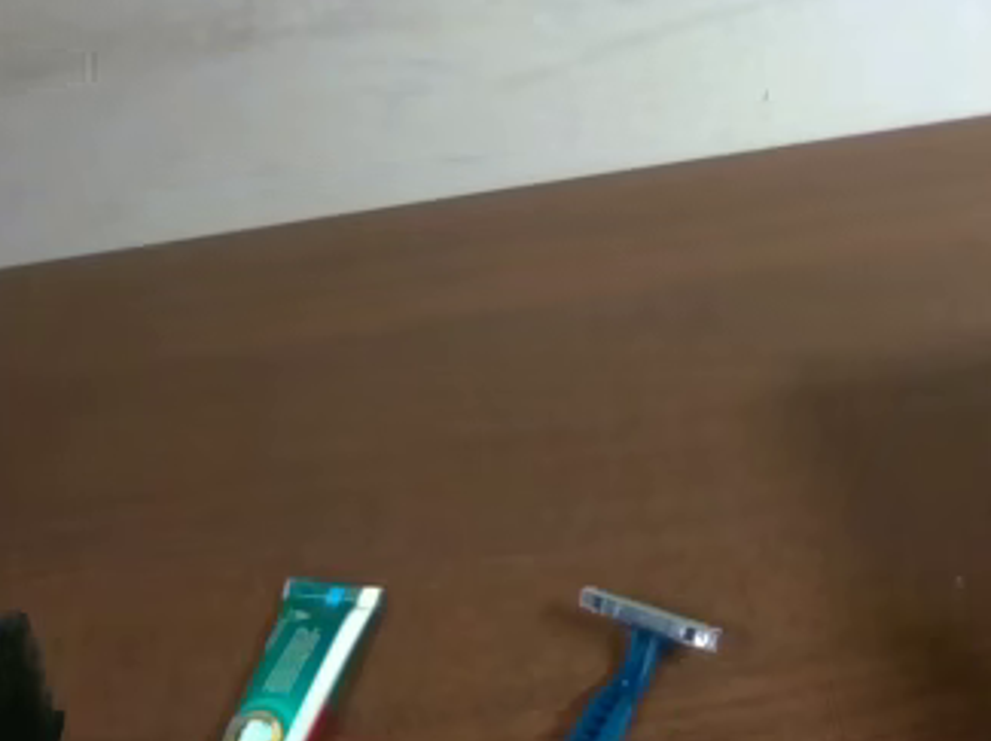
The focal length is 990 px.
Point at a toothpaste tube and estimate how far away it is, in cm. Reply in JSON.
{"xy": [327, 611], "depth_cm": 32.6}
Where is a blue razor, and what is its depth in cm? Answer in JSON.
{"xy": [660, 629], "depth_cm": 29.5}
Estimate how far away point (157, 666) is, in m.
0.328
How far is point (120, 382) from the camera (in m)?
0.494
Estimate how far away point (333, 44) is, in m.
0.580
